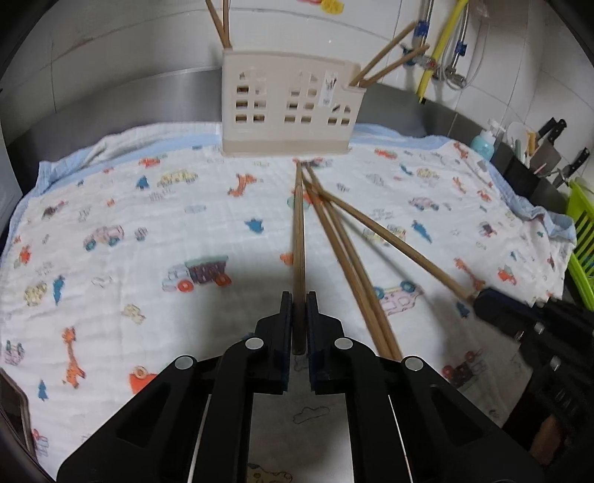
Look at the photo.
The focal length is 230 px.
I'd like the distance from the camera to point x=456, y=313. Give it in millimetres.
162 millimetres, roughly.
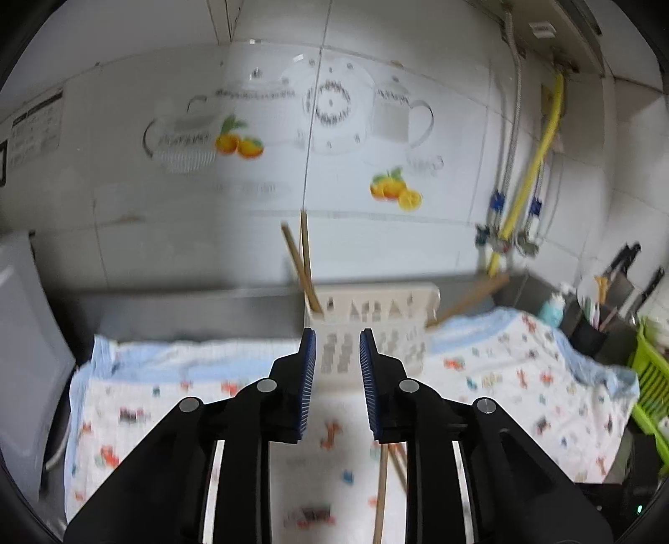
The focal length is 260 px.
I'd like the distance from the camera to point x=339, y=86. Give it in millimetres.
286 millimetres, roughly.
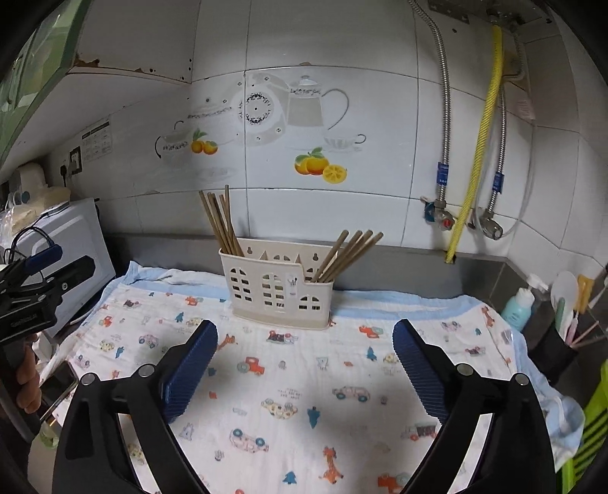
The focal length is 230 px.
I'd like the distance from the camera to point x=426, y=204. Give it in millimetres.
420 millimetres, roughly.
